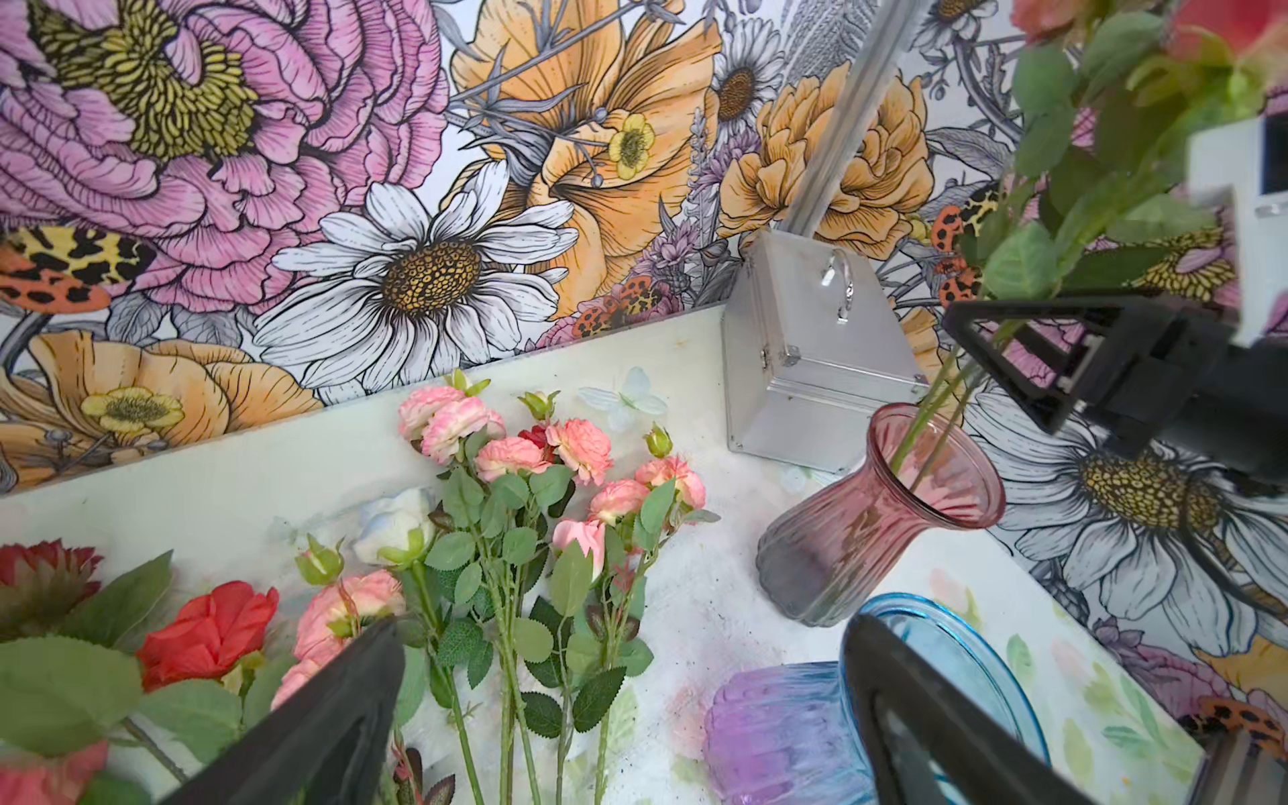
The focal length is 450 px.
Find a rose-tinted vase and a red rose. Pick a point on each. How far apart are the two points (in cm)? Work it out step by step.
Rose-tinted vase: pixel (829, 549), depth ≈ 39.0 cm
Red rose: pixel (212, 635), depth ≈ 31.5 cm
Gap in the image plane ≈ 46.5 cm
Depth gap = 39.0 − 31.5 = 7.5 cm
Distance = √(gap in the image plane² + depth gap²) = √(46.5² + 7.5²) = 47.1 cm
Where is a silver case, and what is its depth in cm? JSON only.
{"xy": [816, 370], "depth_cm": 46.7}
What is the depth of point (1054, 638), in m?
0.494
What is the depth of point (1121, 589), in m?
0.526
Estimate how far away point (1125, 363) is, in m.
0.202
